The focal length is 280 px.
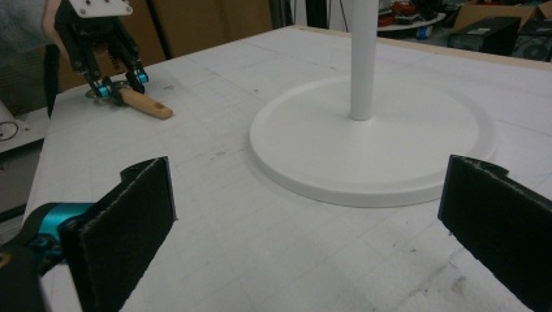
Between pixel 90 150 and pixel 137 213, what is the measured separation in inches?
11.51

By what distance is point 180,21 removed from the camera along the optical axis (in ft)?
4.334

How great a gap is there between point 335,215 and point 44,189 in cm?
25.9

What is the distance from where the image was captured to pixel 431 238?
155 mm

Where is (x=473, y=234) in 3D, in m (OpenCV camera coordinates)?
(0.058, 0.023, 0.082)

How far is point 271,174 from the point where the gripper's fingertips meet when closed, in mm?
104

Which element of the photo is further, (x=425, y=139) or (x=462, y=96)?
(x=462, y=96)

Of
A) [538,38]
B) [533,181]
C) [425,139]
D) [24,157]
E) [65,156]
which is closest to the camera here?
[533,181]

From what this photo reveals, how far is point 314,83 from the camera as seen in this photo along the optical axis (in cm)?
33.3

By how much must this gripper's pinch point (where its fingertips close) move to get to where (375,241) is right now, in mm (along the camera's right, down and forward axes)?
(47, 42, 47)

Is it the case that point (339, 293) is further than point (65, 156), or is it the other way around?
point (65, 156)

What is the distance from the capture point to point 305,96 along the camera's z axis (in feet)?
1.018

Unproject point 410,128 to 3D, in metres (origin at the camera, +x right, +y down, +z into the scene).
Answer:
(0.110, -0.022, 0.229)

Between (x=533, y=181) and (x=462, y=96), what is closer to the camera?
(x=533, y=181)

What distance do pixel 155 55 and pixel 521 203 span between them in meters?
1.536

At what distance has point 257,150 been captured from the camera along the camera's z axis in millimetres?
235

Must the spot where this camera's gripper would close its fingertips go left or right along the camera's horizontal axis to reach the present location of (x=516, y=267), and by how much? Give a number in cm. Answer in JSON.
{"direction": "right", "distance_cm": 5.1}

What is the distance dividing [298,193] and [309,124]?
8.3cm

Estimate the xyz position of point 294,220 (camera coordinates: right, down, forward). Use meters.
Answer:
(0.012, 0.041, 0.180)

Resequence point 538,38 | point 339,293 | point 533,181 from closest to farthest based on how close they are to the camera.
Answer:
point 339,293, point 533,181, point 538,38

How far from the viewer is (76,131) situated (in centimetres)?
35.5

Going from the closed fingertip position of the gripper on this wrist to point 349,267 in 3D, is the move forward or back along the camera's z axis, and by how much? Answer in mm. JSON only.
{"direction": "forward", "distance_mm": 36}

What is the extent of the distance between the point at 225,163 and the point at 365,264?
14.2cm

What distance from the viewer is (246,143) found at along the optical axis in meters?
0.268

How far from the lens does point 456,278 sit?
0.135 metres

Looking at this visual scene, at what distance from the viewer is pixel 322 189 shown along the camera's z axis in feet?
0.613

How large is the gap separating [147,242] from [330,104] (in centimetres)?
24.3
